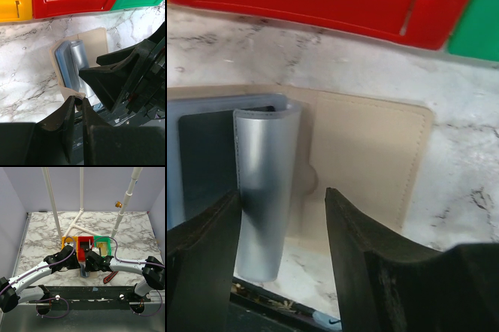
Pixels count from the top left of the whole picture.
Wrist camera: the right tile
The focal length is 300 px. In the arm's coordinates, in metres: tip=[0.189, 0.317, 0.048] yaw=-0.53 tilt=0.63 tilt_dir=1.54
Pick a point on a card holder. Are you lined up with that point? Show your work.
Card holder: pixel (367, 155)
Going straight down, the gripper lands at: (283, 194)
Error right in the image ≈ 0.037 m
Error up in the image ≈ 0.014 m
Image right, in the arm's axes = (cos(yaw), sin(yaw)) = (cos(-0.53), sin(-0.53)) = (0.863, -0.506)
Image up, in the arm's axes = (-sin(yaw), cos(yaw)) = (0.506, 0.863)
Move = error right × image right + error up × image up = 0.037 × (0.863, -0.506) + 0.014 × (0.506, 0.863) = (0.039, -0.007) m
Target = tip + move = (0.189, 0.317) + (0.039, -0.007) = (0.228, 0.310) m
Length of the move = √(0.039² + (-0.007)²) = 0.040 m
Lined up (within 0.02 m)? 0.040 ≥ 0.02, so no
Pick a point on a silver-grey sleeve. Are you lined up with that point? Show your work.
Silver-grey sleeve: pixel (266, 148)
Going straight down, the gripper lands at: (283, 194)
Error right in the image ≈ -0.006 m
Error up in the image ≈ 0.026 m
Image right, in the arm's axes = (cos(yaw), sin(yaw)) = (cos(-0.53), sin(-0.53)) = (0.863, -0.506)
Image up, in the arm's axes = (-sin(yaw), cos(yaw)) = (0.506, 0.863)
Move = error right × image right + error up × image up = -0.006 × (0.863, -0.506) + 0.026 × (0.506, 0.863) = (0.008, 0.025) m
Target = tip + move = (0.189, 0.317) + (0.008, 0.025) = (0.197, 0.342) m
Length of the move = √(0.008² + 0.025²) = 0.026 m
Lined up (within 0.02 m)? 0.026 ≥ 0.02, so no
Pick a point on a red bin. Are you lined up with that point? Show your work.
Red bin: pixel (300, 5)
Going straight down, the gripper lands at: (283, 194)
Error right in the image ≈ 0.012 m
Error up in the image ≈ 0.085 m
Image right, in the arm's axes = (cos(yaw), sin(yaw)) = (cos(-0.53), sin(-0.53)) = (0.863, -0.506)
Image up, in the arm's axes = (-sin(yaw), cos(yaw)) = (0.506, 0.863)
Move = error right × image right + error up × image up = 0.012 × (0.863, -0.506) + 0.085 × (0.506, 0.863) = (0.053, 0.067) m
Target = tip + move = (0.189, 0.317) + (0.053, 0.067) = (0.242, 0.384) m
Length of the move = √(0.053² + 0.067²) = 0.085 m
Lined up (within 0.02 m)? 0.085 ≥ 0.02, so no
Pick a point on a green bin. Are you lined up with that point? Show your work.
Green bin: pixel (495, 20)
Going straight down, the gripper lands at: (283, 194)
Error right in the image ≈ 0.076 m
Error up in the image ≈ 0.076 m
Image right, in the arm's axes = (cos(yaw), sin(yaw)) = (cos(-0.53), sin(-0.53)) = (0.863, -0.506)
Image up, in the arm's axes = (-sin(yaw), cos(yaw)) = (0.506, 0.863)
Move = error right × image right + error up × image up = 0.076 × (0.863, -0.506) + 0.076 × (0.506, 0.863) = (0.104, 0.027) m
Target = tip + move = (0.189, 0.317) + (0.104, 0.027) = (0.293, 0.344) m
Length of the move = √(0.104² + 0.027²) = 0.107 m
Lined up (within 0.02 m)? 0.107 ≥ 0.02, so no
